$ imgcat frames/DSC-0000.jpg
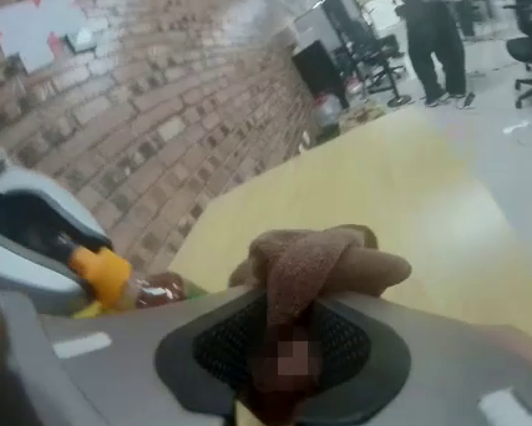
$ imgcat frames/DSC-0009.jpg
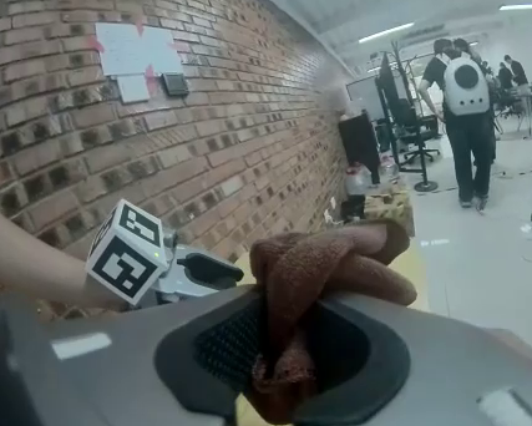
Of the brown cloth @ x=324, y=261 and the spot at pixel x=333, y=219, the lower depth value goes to the brown cloth @ x=324, y=261.
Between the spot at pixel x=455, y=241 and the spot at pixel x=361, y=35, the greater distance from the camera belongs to the spot at pixel x=361, y=35.
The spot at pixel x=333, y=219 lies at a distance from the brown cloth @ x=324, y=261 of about 162 centimeters.
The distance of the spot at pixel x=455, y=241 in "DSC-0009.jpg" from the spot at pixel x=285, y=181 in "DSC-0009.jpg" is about 139 centimeters.
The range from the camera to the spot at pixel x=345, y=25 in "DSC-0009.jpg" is 212 centimeters.
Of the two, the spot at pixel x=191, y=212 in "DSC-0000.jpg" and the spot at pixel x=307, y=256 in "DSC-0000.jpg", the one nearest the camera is the spot at pixel x=307, y=256 in "DSC-0000.jpg".
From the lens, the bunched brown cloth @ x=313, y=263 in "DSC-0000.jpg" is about 9 centimeters away.
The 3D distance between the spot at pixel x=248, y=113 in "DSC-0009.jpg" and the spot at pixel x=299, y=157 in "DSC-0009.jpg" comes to 51 centimeters.
